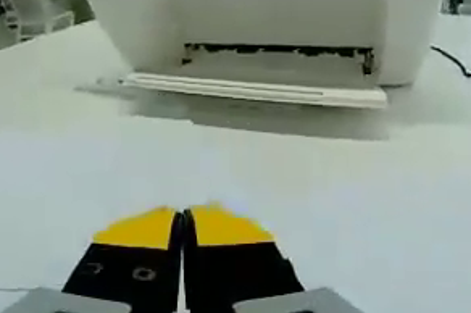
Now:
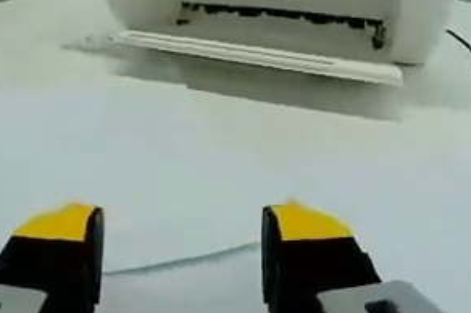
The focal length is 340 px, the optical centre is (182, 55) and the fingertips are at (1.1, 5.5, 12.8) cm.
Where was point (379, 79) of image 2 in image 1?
[366, 104]
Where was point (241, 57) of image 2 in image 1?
[240, 93]
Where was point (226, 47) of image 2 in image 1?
[227, 85]
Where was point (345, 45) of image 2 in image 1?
[337, 74]
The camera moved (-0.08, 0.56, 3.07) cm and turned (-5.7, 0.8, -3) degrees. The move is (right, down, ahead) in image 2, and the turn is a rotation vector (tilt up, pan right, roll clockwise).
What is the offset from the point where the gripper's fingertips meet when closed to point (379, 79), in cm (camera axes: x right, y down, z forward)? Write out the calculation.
Match in image 1: (366, 104)
Lens distortion: too large to triangulate
Estimated depth ≈ 22.5 cm
Right of the camera ≈ 14.9 cm
Down from the camera ≈ 1.9 cm
From the fingertips = (right, down, depth) − fingertips = (14.9, 1.9, 22.5) − (1.1, 5.5, 12.8) = (13.8, -3.6, 9.7) cm
Between the fingers? no
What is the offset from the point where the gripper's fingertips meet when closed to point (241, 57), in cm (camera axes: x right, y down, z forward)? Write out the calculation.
Match in image 1: (240, 93)
Lens distortion: small
Corrected for the turn = (240, 93) rotated by (5.7, -0.8, 3) degrees = (234, 62)
Disparity in x = 234 − 241 = -7 px, too small to triangulate
Estimated depth ≈ 27.7 cm
Right of the camera = (x − centre x) × depth / focal length = (241 − 182) × 27.7 / 340 = 4.8 cm
Down from the camera = (y − centre y) × depth / focal length = (57 − 55) × 27.7 / 340 = 0.2 cm
From the fingertips = (right, down, depth) − fingertips = (4.8, 0.2, 27.7) − (1.1, 5.5, 12.8) = (3.7, -5.3, 14.9) cm
Between the fingers? no
